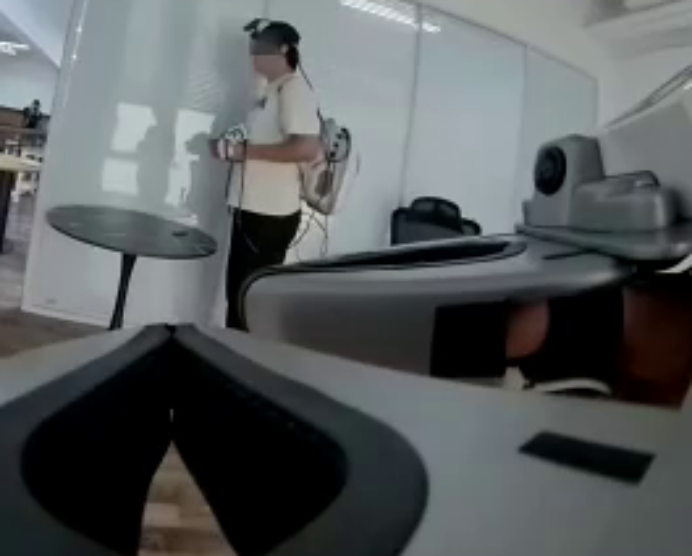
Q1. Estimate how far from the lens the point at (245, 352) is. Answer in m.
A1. It's 0.099 meters away.

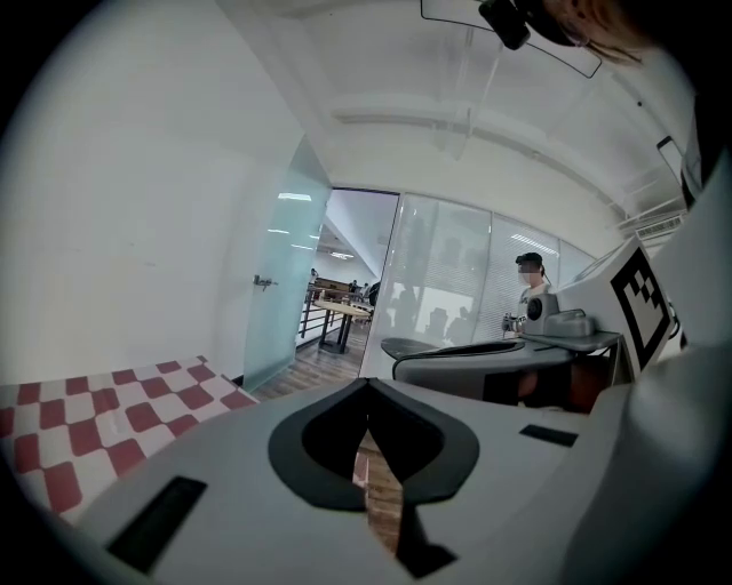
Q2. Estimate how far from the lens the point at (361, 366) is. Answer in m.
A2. It's 1.902 meters away.

